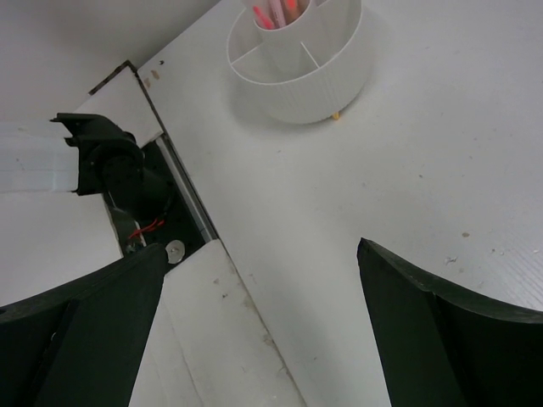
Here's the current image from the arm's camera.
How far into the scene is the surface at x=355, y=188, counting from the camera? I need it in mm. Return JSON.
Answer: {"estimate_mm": 354}
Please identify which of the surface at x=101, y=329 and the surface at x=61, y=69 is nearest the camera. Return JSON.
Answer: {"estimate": "surface at x=101, y=329"}
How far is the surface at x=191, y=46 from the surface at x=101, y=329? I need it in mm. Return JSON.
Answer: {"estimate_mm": 546}
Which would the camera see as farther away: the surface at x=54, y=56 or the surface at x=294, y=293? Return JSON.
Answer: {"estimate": "surface at x=54, y=56"}
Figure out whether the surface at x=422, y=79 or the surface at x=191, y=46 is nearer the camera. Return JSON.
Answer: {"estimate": "surface at x=422, y=79"}
